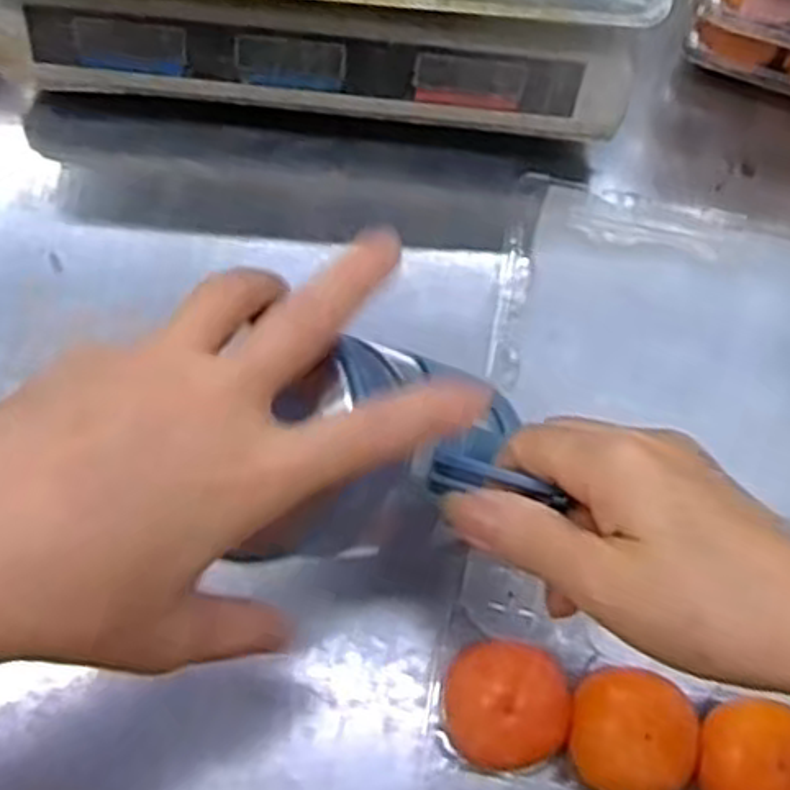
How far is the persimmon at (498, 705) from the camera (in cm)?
43.9
